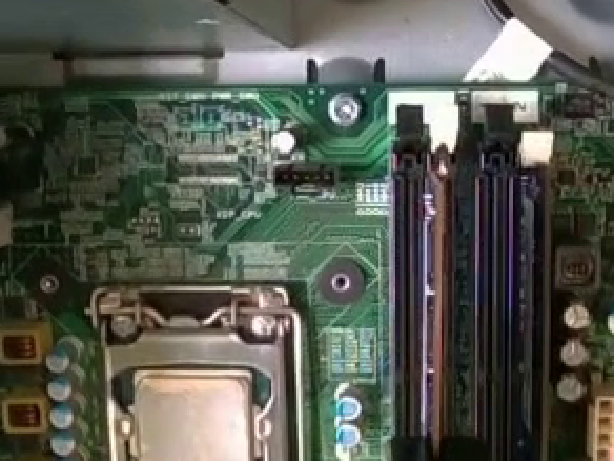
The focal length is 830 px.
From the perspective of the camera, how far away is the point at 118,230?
0.703 feet

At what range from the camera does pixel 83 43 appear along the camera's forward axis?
192mm

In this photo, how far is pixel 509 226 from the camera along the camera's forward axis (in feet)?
0.629

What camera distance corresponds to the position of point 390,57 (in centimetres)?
21.0

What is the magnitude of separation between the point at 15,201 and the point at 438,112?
0.109 meters

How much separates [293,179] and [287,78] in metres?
0.027

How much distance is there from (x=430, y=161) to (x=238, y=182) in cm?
4.9

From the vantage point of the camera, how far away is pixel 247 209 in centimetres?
21.1

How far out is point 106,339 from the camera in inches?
8.49

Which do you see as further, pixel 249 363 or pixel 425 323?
pixel 249 363

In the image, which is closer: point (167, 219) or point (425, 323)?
point (425, 323)

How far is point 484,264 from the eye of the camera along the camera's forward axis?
0.630 ft

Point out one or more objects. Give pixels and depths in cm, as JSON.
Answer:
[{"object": "motherboard", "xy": [221, 207], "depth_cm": 21.1}, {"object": "processor socket", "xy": [200, 426], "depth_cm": 21.5}, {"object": "ram", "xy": [430, 310], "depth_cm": 19.1}]

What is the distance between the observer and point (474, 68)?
0.679ft

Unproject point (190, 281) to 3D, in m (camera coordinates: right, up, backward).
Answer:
(-0.029, -0.013, -0.214)

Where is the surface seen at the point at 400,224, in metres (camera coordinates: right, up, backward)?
(0.022, 0.002, -0.194)

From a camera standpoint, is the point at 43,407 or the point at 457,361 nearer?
the point at 457,361

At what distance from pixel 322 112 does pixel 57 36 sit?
0.064m
